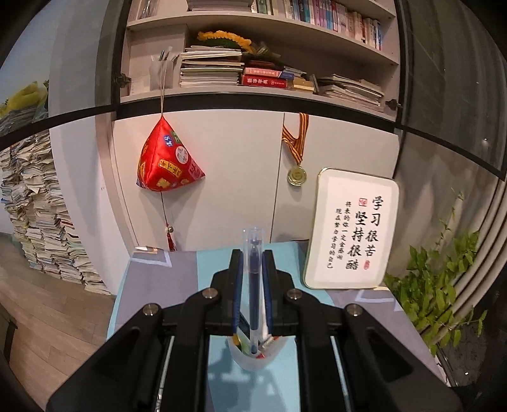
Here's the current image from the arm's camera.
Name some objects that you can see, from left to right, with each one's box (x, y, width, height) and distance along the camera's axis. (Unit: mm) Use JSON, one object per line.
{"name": "white cabinet", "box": [112, 110, 287, 140], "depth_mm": 550}
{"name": "red fabric sachet", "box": [137, 115, 68, 77], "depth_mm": 397}
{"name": "white pen holder", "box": [149, 59, 25, 32], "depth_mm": 405}
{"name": "stack of papers", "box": [180, 46, 64, 41], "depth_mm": 447}
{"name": "white pen holder", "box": [227, 337, 61, 34], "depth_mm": 186}
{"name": "red book", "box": [241, 74, 46, 15], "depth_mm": 462}
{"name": "gold medal", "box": [287, 165, 20, 21], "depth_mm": 605}
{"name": "white framed calligraphy sign", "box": [302, 168, 97, 121], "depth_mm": 344}
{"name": "stack of papers", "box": [317, 74, 67, 38], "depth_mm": 614}

